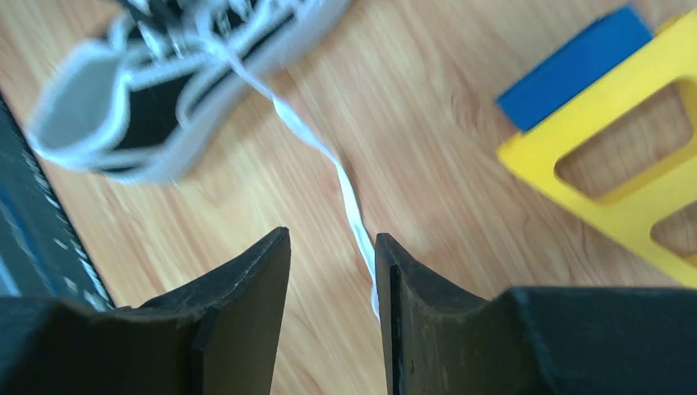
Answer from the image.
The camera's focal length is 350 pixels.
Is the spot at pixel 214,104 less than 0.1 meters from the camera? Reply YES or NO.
NO
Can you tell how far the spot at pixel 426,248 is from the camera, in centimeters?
23.1 centimeters
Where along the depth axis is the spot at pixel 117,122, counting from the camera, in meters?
0.202 meters
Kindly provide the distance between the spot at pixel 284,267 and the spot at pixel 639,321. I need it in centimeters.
12.4 centimeters
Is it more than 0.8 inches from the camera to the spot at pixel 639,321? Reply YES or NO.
YES
